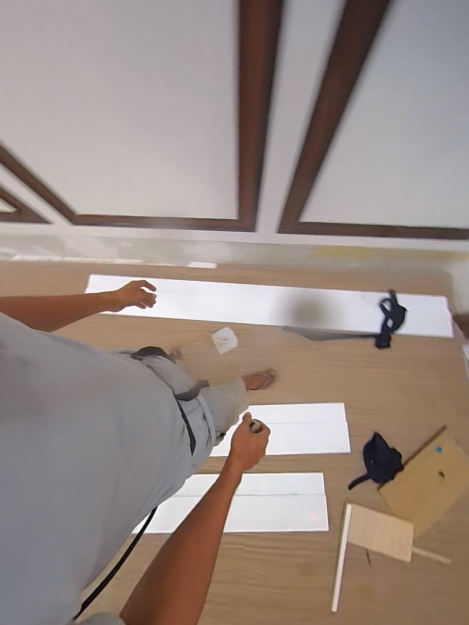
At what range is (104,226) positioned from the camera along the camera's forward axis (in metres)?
1.147

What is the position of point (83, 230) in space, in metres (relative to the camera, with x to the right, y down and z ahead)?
(-0.842, -0.456, 1.183)

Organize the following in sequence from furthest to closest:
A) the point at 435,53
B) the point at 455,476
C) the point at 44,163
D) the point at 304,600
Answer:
the point at 455,476, the point at 304,600, the point at 44,163, the point at 435,53

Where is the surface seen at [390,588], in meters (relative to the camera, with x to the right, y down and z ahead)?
(0.813, 1.440, 1.110)

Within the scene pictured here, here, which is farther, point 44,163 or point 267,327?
point 267,327

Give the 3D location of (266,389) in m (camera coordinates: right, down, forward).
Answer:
(0.198, 0.476, 1.313)

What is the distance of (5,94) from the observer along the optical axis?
58.4 centimetres

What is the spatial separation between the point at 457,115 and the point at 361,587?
2.088 meters

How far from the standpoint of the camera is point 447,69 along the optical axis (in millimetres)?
547

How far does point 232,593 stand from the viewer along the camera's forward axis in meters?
1.078

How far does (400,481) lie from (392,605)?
0.584 meters

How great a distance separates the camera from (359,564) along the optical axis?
3.756 ft

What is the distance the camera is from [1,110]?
626 mm

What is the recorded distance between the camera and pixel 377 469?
3.806 feet

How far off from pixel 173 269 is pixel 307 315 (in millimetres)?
978

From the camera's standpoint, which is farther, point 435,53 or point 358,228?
point 358,228

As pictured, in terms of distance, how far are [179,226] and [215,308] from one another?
0.547 m

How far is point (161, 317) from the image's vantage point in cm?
142.7

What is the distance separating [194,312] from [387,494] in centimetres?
149.4

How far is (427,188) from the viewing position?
864 millimetres

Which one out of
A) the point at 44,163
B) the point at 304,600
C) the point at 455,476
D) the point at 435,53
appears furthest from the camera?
the point at 455,476

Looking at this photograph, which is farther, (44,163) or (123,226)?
(123,226)

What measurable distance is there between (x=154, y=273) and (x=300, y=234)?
1043 mm
